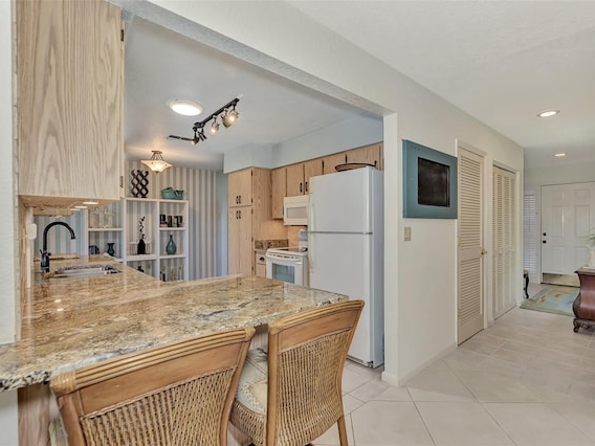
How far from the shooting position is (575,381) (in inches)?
90.9

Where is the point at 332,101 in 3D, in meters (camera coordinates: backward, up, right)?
(-2.84, 1.10, 0.32)

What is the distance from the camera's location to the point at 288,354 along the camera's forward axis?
1.02 metres

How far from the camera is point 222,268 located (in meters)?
6.43

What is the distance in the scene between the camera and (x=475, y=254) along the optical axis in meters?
3.29

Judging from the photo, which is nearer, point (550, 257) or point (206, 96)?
point (206, 96)

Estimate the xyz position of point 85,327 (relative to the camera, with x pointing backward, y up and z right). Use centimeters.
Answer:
(-108, -34, -70)

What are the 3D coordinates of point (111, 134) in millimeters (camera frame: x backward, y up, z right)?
(-1276, 347, -727)

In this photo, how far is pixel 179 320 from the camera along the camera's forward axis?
3.69 feet

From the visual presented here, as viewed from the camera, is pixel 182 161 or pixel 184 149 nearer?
pixel 184 149

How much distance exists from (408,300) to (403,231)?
547mm

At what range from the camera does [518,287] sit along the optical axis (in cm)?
447

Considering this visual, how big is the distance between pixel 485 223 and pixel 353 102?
238 centimetres

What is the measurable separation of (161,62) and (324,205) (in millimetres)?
1695

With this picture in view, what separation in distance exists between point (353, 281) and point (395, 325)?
0.51 m

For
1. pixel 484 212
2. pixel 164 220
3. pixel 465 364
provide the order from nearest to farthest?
pixel 465 364 < pixel 484 212 < pixel 164 220

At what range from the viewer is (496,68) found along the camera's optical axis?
2252 mm

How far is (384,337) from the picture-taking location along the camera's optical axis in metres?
2.44

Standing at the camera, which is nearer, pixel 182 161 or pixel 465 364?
pixel 465 364

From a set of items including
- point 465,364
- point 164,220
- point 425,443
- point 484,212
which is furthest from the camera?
point 164,220

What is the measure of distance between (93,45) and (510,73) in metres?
2.67

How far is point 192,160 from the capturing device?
5.46 meters

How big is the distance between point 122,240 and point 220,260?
188 centimetres
